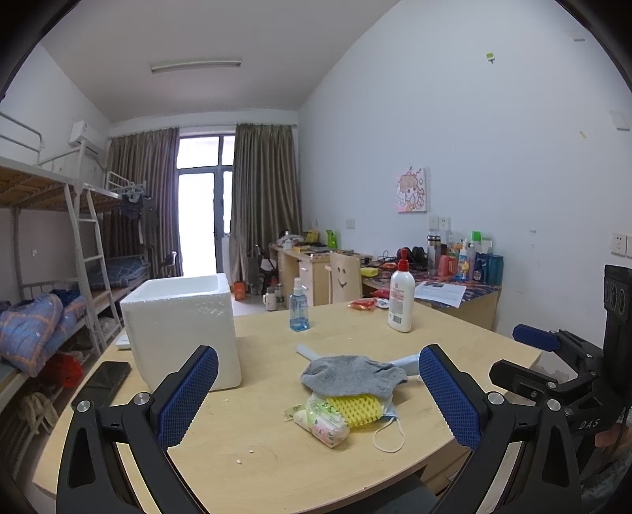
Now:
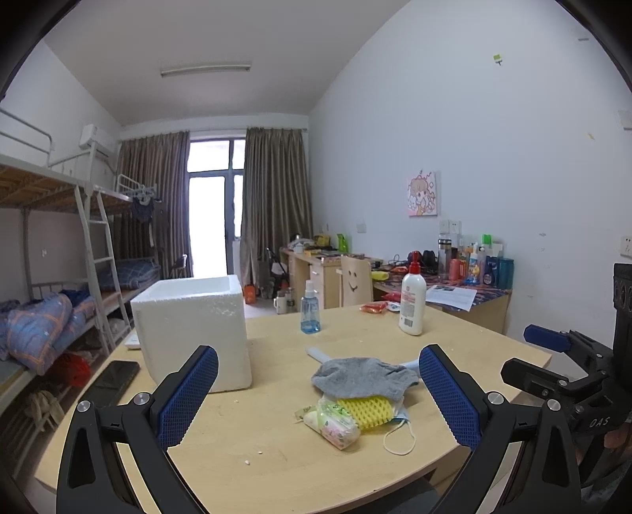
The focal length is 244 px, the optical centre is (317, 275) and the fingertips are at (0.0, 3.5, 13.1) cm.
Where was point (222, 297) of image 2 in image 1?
[210, 297]
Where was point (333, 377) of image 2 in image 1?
[322, 375]
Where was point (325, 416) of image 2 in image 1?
[314, 414]
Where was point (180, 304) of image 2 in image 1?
[169, 304]
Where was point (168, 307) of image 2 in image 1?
[158, 307]
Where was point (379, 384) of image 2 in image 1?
[368, 382]
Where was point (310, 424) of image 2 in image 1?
[300, 423]
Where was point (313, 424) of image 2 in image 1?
[302, 422]
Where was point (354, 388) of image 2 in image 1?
[343, 386]
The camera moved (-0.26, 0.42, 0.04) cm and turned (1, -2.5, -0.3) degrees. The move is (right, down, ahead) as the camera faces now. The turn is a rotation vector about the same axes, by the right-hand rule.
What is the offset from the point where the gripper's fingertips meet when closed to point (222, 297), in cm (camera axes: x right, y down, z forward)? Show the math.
Same point in image 1: (210, 297)
Lens distortion: small
Corrected for the turn = (210, 297) rotated by (-1, 2.5, 0.3) degrees = (222, 300)
Shift in y = 300 - 297 = 3 px, too small to triangulate
Estimated depth ≈ 32.2 cm
Right of the camera ≈ -13.4 cm
Down from the camera ≈ 3.1 cm
From the fingertips = (right, down, depth) - fingertips = (-13.4, 3.1, 32.2) - (0.0, 3.5, 13.1) = (-13.4, -0.4, 19.1) cm
Between the fingers? no
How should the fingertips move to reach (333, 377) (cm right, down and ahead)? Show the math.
Same point in image 1: (322, 375)
Lens distortion: small
Corrected for the turn = (322, 375) rotated by (-1, 2.5, 0.3) degrees = (332, 380)
Shift in y = 380 - 377 = 3 px, too small to triangulate
Estimated depth ≈ 33.5 cm
Right of the camera ≈ 2.2 cm
Down from the camera ≈ 15.0 cm
From the fingertips = (right, down, depth) - fingertips = (2.2, 15.0, 33.5) - (0.0, 3.5, 13.1) = (2.2, 11.5, 20.4) cm
Between the fingers? no
